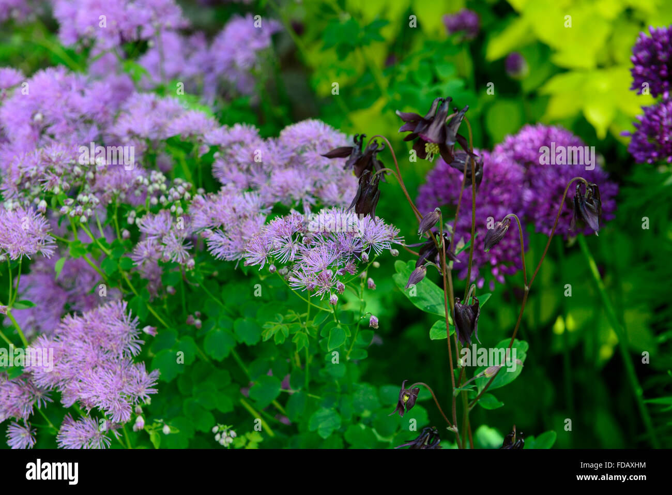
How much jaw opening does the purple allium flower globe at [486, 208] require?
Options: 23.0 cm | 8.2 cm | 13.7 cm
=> 8.2 cm
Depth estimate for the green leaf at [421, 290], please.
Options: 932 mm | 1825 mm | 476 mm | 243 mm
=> 476 mm
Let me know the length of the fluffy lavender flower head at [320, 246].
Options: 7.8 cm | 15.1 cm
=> 7.8 cm
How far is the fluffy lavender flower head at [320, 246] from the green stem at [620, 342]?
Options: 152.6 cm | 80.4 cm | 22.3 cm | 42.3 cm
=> 22.3 cm
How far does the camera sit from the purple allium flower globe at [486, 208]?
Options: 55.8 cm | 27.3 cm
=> 55.8 cm
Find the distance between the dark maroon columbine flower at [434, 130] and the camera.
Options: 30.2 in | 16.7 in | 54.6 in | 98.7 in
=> 16.7 in
